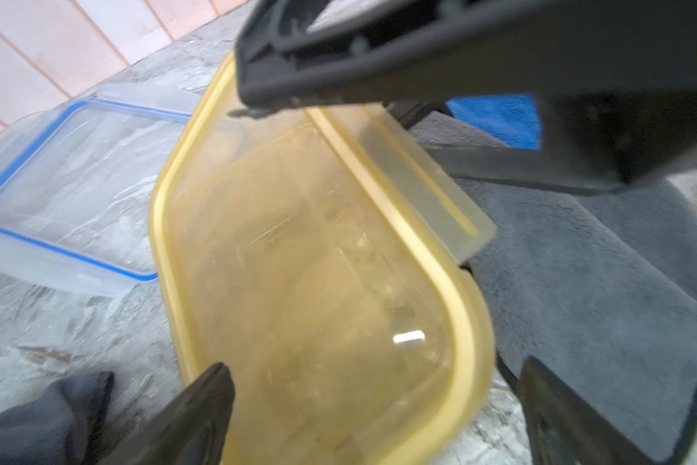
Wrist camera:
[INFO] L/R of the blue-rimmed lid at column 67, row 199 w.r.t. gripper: Left
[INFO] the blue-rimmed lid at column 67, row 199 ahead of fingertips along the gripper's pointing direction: 7 in
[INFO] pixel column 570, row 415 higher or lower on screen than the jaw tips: Lower
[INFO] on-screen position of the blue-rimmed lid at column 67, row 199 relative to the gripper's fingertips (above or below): Above
